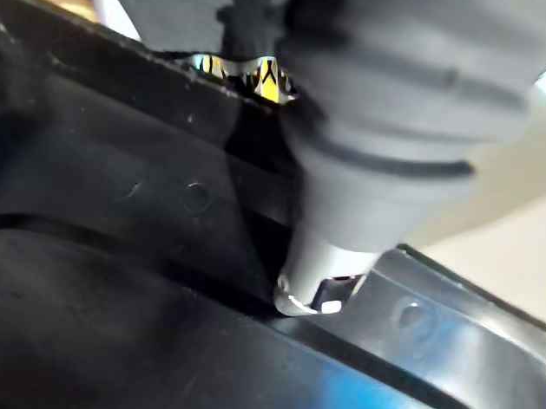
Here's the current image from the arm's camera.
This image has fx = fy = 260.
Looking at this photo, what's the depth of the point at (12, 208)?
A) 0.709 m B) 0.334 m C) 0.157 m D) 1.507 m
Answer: C
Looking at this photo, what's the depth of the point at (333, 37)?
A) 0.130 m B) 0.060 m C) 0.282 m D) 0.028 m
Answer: B
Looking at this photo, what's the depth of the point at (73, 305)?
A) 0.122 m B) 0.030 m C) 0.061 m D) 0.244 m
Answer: A
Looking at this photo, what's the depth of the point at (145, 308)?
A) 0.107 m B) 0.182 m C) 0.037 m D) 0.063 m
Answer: A
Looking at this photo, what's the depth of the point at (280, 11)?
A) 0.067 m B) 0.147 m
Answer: A
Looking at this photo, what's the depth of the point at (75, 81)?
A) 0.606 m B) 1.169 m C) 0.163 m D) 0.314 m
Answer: C
